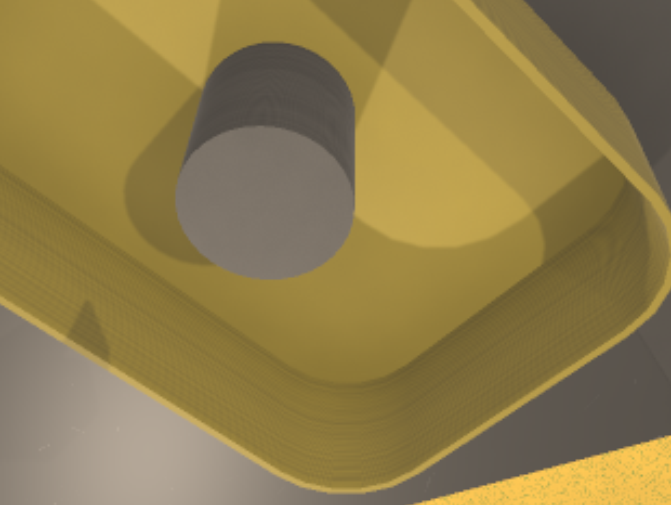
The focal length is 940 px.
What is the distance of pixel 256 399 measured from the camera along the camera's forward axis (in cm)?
39.0

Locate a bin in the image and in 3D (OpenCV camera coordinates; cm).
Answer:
(109, 76), at (-8.1, -6.2, 34.6)

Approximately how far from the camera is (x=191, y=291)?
40.0 centimetres

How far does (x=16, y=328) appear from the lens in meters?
0.42

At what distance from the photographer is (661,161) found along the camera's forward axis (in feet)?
1.20

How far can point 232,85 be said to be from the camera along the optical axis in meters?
0.32

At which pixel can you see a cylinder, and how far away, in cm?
[269, 163], 29.4 cm

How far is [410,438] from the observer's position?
0.38 meters
